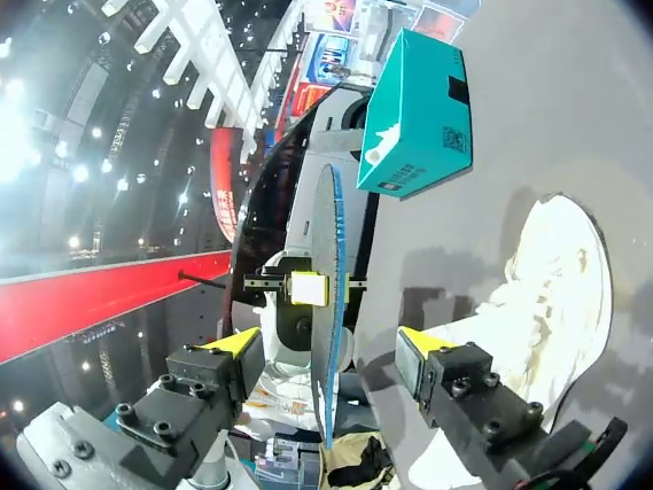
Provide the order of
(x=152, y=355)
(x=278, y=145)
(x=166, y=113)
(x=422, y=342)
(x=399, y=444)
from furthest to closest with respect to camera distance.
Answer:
(x=152, y=355), (x=166, y=113), (x=278, y=145), (x=399, y=444), (x=422, y=342)

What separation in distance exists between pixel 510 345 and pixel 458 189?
33.6 centimetres

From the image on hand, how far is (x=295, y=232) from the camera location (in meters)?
2.57

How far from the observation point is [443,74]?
13.20 inches

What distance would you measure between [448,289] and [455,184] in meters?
0.19

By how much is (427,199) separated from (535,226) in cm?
38.2

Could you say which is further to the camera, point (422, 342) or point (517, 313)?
point (517, 313)

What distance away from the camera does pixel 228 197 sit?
616.1 cm

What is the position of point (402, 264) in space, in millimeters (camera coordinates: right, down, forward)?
(200, 52, 621)

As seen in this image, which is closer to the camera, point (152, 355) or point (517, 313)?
point (517, 313)

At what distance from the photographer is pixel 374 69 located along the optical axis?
14.730ft

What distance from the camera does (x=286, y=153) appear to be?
101.42 inches

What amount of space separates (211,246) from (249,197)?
4449 mm

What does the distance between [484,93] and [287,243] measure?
2.39m

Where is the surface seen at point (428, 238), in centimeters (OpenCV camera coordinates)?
(21.8, -1.5, 48.7)

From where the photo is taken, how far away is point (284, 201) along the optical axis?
102.91 inches

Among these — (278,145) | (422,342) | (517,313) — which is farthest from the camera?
(278,145)

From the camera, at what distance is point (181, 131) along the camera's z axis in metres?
5.06

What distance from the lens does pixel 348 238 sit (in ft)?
8.60

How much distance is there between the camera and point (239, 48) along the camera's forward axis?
5806 millimetres

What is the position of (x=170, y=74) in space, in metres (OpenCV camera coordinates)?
(-3.914, -4.275, 3.997)

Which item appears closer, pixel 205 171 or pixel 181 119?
pixel 181 119

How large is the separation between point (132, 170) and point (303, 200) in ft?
14.89
